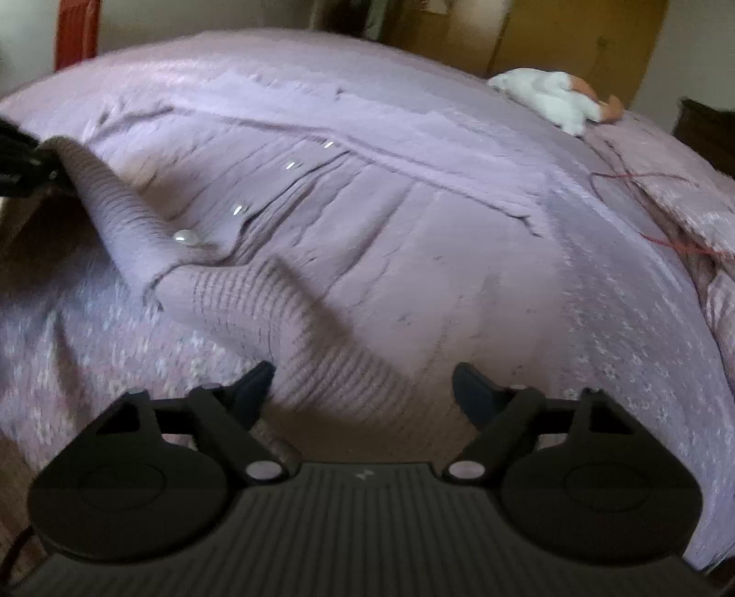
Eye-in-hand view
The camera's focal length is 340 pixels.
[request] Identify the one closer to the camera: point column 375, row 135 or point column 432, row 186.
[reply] point column 432, row 186
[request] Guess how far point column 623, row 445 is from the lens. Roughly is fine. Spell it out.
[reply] five centimetres
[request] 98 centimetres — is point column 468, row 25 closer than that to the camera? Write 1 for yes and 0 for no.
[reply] 0
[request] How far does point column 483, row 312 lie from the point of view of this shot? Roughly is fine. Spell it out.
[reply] twenty centimetres
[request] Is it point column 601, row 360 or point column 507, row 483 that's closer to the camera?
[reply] point column 507, row 483
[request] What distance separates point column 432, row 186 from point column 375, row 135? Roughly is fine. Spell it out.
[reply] ten centimetres
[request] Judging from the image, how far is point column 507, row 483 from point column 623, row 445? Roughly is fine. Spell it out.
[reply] three centimetres
